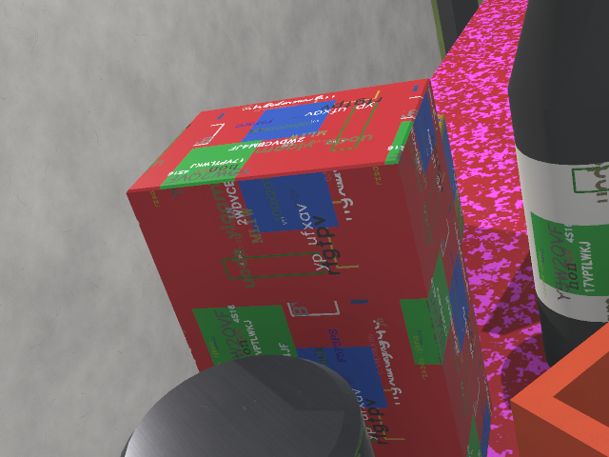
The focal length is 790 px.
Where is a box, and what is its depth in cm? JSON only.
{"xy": [327, 255], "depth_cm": 25.9}
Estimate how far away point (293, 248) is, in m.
0.26
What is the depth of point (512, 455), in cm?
33.6
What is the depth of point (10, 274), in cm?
58.5
